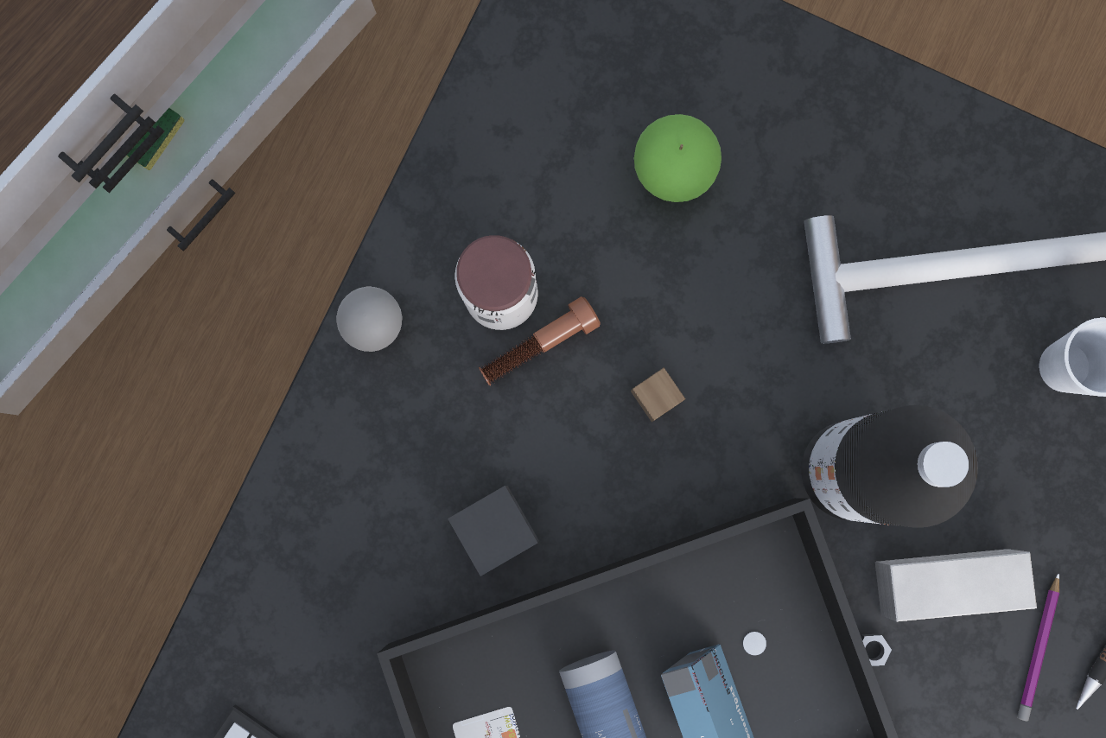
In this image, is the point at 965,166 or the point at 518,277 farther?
the point at 965,166

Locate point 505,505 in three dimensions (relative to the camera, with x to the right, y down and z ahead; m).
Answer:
(-0.040, 0.116, 1.184)

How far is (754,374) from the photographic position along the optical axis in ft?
4.092

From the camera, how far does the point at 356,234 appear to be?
2039 millimetres

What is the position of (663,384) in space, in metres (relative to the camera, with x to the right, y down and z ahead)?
(0.095, 0.014, 1.214)

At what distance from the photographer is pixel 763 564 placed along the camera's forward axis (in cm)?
123.0

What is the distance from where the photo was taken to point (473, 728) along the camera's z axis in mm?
1219

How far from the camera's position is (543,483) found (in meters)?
1.241

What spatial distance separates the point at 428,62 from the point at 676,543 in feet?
3.600

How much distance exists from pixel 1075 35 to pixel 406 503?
1.353m

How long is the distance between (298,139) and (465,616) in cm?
103.8

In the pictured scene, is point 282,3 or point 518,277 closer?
point 518,277

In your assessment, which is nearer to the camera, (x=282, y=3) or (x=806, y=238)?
(x=806, y=238)

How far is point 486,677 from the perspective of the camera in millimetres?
1224

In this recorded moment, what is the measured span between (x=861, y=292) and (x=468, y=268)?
36.5 cm

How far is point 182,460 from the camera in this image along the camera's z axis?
201.4 cm

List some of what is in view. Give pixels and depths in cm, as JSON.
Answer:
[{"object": "nut", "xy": [883, 648], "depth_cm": 121.5}, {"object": "coin", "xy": [754, 643], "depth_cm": 122.2}]

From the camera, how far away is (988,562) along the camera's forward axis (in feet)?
3.842
